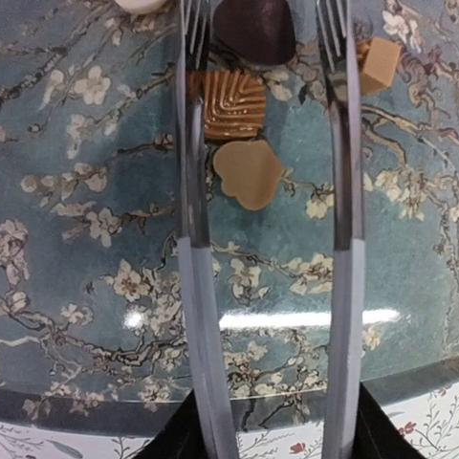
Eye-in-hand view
Of the ribbed square at (231, 104) and the tan cube at (378, 62), the object with the larger distance to the gripper's fingertips is the tan cube.
The sideways direction that takes the gripper toward the tray at (91, 315) is left.
For the tan cube at (378, 62) versus the tray at (91, 315) in the camera frame, the vertical direction is up.
